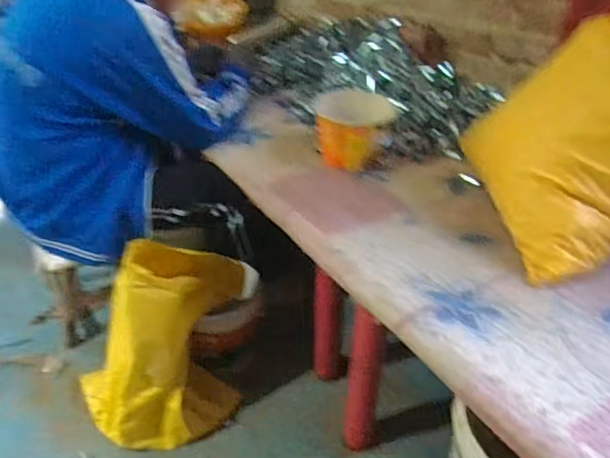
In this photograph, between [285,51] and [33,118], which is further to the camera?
[285,51]

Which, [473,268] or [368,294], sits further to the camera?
[473,268]

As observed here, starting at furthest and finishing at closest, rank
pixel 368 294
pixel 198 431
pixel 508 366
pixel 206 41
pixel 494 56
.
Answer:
pixel 206 41, pixel 494 56, pixel 198 431, pixel 368 294, pixel 508 366

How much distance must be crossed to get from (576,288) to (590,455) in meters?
0.263

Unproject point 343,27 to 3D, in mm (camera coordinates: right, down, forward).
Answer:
(106, -556, 1365)

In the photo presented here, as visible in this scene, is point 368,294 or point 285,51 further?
point 285,51

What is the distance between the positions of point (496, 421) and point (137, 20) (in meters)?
0.846

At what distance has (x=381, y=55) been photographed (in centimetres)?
117.0

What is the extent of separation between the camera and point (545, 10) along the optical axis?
37.41 inches

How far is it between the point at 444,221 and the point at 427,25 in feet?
2.136

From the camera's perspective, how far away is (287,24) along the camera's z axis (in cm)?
152.4

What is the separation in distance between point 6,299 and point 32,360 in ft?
0.741

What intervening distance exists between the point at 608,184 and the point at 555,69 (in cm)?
16.8

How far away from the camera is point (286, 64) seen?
1.371 m

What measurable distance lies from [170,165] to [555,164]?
2.360ft

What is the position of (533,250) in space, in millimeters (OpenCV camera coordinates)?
(306, 29, 668)

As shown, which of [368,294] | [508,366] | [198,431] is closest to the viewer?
[508,366]

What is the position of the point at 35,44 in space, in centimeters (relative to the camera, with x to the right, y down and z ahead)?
(-49.2, -33.6, 88.6)

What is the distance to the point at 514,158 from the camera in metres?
0.704

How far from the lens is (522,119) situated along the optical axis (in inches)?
27.67

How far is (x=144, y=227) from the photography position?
103.6cm

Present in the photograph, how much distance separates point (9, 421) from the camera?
102.9 centimetres

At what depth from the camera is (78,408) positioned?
3.461 feet
